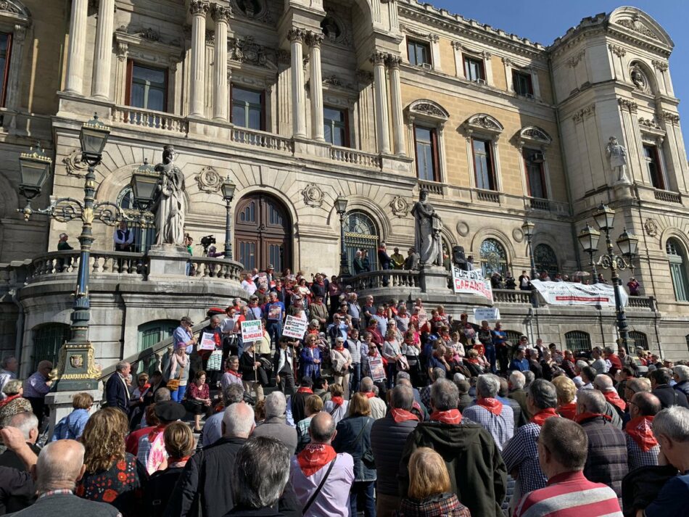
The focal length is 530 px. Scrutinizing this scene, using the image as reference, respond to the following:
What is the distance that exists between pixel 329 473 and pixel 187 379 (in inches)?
290

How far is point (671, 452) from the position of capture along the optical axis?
312cm

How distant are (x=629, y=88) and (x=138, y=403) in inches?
1306

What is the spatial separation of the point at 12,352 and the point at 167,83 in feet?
40.9

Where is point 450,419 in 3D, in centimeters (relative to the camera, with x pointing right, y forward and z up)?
(87, 432, -132)

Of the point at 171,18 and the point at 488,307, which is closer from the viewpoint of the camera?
the point at 488,307

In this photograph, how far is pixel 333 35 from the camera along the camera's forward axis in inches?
1064

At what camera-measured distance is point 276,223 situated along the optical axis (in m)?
21.9

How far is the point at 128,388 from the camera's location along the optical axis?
8.91 metres

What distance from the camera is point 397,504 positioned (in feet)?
14.3

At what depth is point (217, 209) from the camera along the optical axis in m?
20.1

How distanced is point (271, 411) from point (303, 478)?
3.48ft

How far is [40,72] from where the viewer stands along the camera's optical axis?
65.9ft

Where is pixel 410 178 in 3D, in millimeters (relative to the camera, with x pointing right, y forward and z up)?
(3151, 24938, 3823)

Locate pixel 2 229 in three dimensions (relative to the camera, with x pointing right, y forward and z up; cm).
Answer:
(-1178, 1809, 100)

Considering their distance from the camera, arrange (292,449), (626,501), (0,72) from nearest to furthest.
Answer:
(626,501)
(292,449)
(0,72)

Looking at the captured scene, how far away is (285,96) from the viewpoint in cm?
2439

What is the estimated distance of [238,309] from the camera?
12109 mm

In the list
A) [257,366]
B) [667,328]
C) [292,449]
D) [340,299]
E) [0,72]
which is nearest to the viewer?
[292,449]

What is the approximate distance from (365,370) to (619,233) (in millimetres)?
23787

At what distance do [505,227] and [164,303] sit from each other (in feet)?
67.9

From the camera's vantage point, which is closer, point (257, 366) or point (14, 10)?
point (257, 366)
